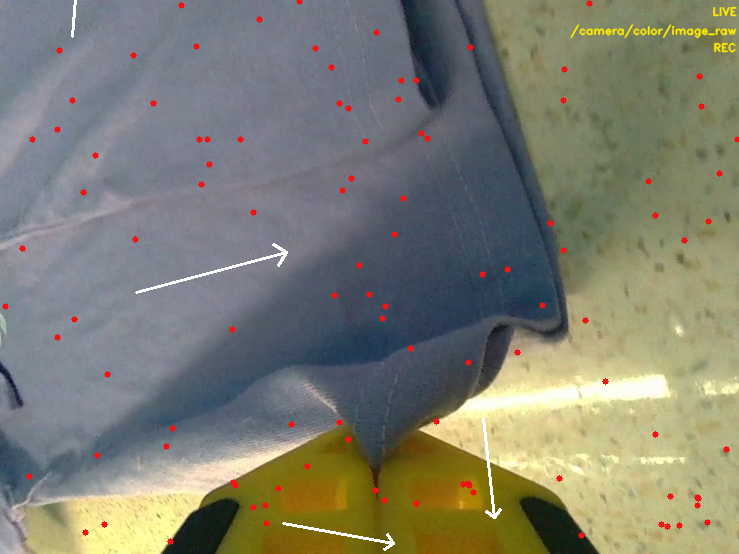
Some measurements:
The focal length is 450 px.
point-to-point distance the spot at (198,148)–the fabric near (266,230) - 0.040 metres
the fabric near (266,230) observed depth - 0.160 metres
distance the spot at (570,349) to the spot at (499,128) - 0.061 metres
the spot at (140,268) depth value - 0.205 metres
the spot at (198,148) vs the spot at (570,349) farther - the spot at (198,148)
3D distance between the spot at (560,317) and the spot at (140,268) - 0.178 metres
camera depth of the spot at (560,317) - 0.119 metres
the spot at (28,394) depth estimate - 0.320 metres
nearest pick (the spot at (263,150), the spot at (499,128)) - the spot at (499,128)
